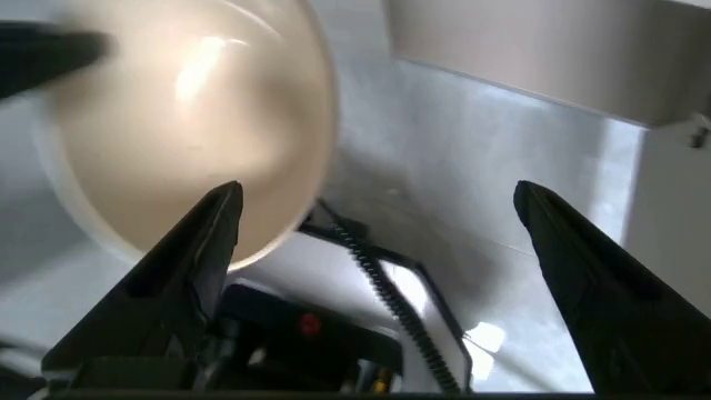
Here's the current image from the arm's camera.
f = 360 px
### Check which of the spot at pixel (568, 142) and the spot at pixel (614, 77) is farther from the camera.
the spot at pixel (568, 142)

### quick check: the spot at pixel (483, 170) or the spot at pixel (628, 77) closer to cam?
the spot at pixel (628, 77)

### How far back from the lens is the spot at pixel (330, 310)?
50.1 centimeters

### Camera-to-spot at pixel (692, 85) range?
48.2 centimeters

### What's the range from the camera to the spot at pixel (662, 140)?
49.1 centimeters

